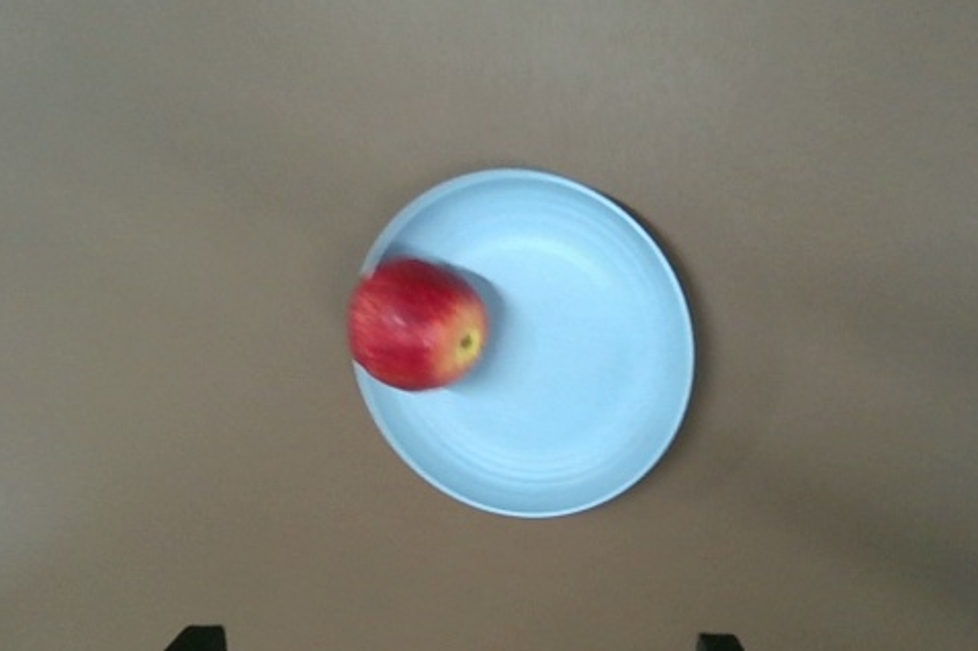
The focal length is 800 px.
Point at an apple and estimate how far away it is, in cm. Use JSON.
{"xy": [416, 324], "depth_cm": 40.6}
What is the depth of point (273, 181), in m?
0.496
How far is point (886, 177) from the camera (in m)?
0.390
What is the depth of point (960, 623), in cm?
43.3
